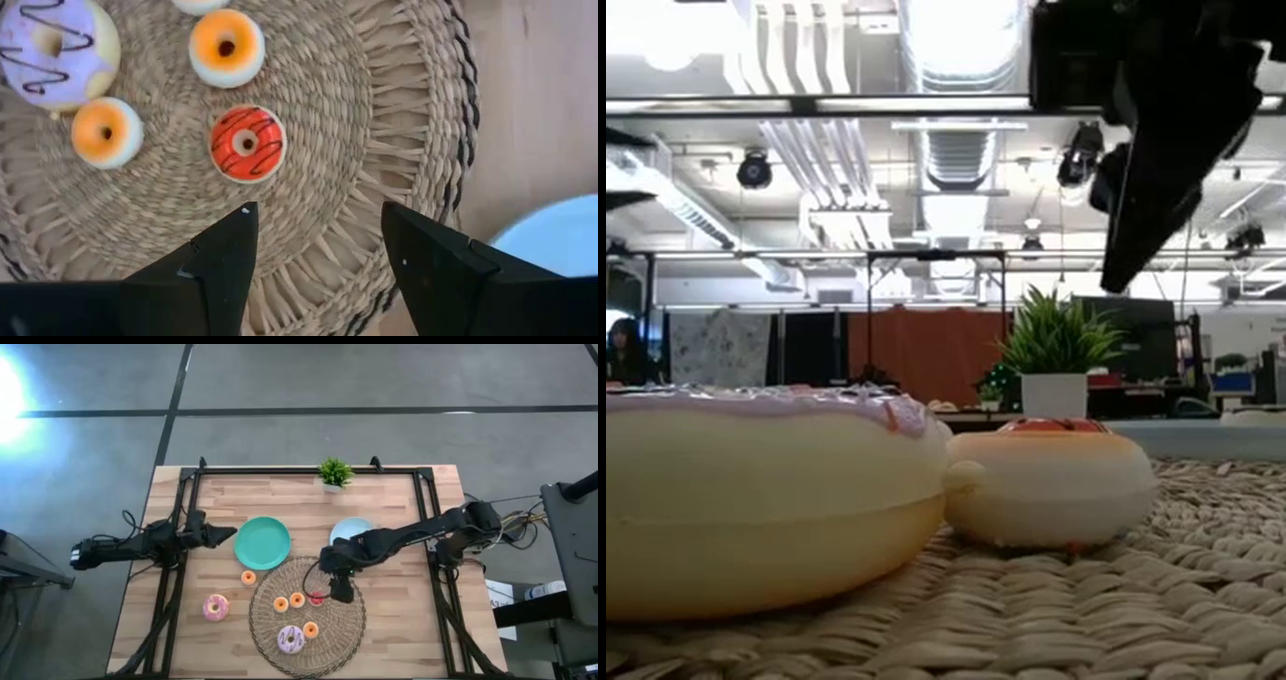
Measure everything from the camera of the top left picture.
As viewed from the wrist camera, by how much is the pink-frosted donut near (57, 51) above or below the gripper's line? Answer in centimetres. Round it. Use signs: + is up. +6
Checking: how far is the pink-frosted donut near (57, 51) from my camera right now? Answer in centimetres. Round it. 20
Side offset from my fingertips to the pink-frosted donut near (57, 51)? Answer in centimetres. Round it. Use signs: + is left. +17
